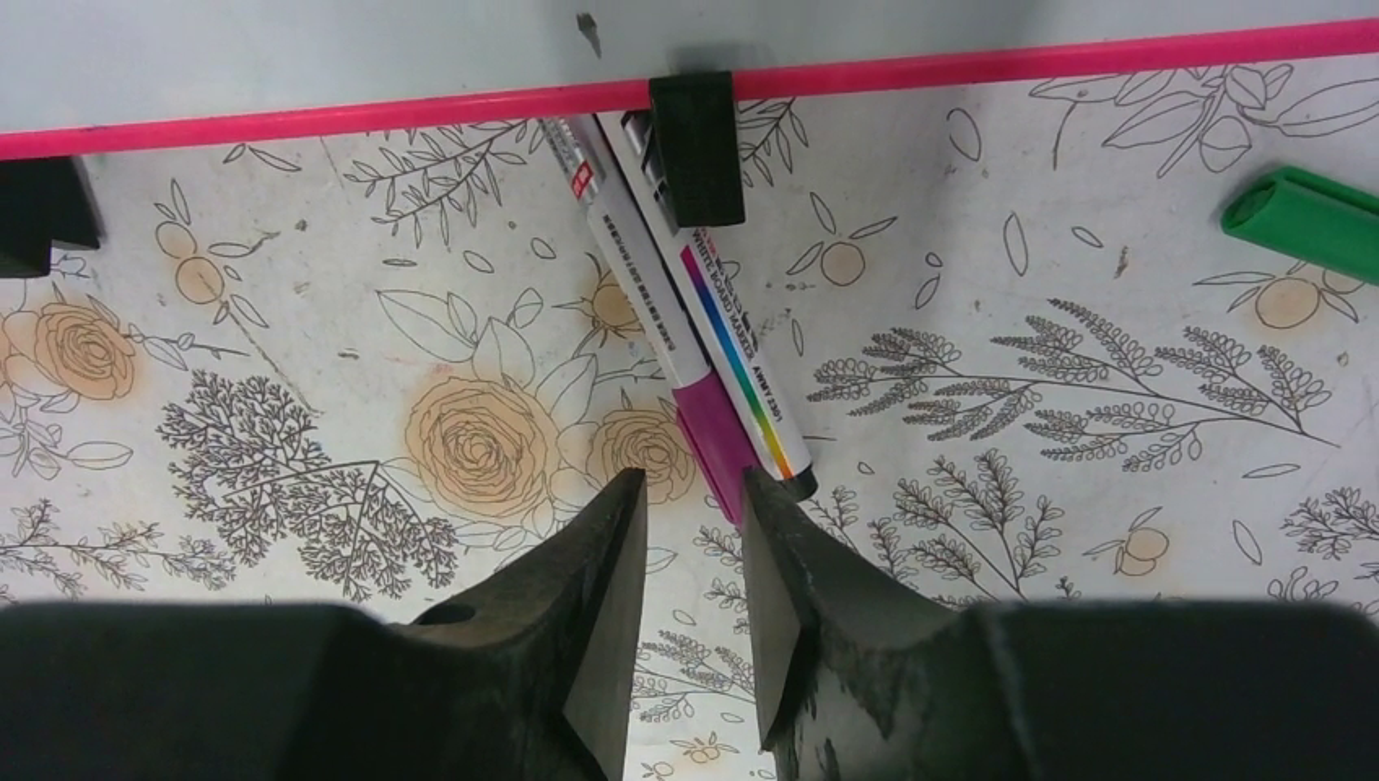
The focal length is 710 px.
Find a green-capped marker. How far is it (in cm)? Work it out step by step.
Location: (1309, 218)
Edges: (1297, 258), (1324, 178)
Apparent size = sqrt((1324 - 1297)**2 + (258 - 178)**2) = 84 px
Actual size ~ 1.5 cm
Distance from the camera = focal length * actual size / apparent size = 710 * 1.5 / 84 = 12.7 cm
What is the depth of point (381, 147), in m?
0.150
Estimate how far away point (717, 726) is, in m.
0.201
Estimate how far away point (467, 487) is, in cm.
18.0
